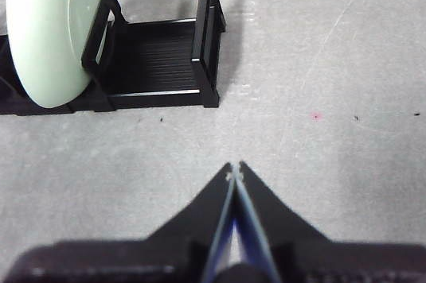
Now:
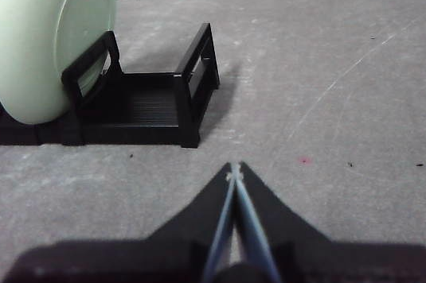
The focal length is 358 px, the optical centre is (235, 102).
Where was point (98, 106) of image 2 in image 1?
[115, 67]
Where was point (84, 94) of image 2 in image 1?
[99, 61]
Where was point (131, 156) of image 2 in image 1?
[162, 120]
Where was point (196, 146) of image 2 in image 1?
[217, 106]
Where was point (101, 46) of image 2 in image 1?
[104, 10]
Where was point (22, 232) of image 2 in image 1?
[93, 203]
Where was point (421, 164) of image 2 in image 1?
[418, 114]
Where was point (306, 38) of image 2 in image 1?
out of view
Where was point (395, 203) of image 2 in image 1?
[394, 155]
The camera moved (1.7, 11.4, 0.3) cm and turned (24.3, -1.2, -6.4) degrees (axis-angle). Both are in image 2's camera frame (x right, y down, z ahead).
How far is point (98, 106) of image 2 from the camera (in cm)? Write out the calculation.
Match in image 1: (115, 67)
Lens distortion: small
Corrected for the turn = (115, 67) rotated by (-24.3, 1.2, 6.4) degrees = (115, 209)
Parallax in y = 209 - 106 = 103 px
Pixels from centre = 209 - 102 = 107 px
Depth = (focal length * move down - pixels from centre * move ahead) / parallax = (358 * 11.4 - 107 * 0.3) / 103 = (4081.2 - 32.1) / 103 = 4049.1 / 103 = 39.3 cm
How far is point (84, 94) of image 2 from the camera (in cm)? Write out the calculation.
Match in image 1: (99, 61)
Lens distortion: small
Corrected for the turn = (99, 61) rotated by (-24.3, 1.2, 6.4) degrees = (100, 201)
Parallax in y = 201 - 94 = 107 px
Pixels from centre = 201 - 102 = 99 px
Depth = (focal length * move down - pixels from centre * move ahead) / parallax = (358 * 11.4 - 99 * 0.3) / 107 = (4081.2 - 29.7) / 107 = 4051.5 / 107 = 37.9 cm
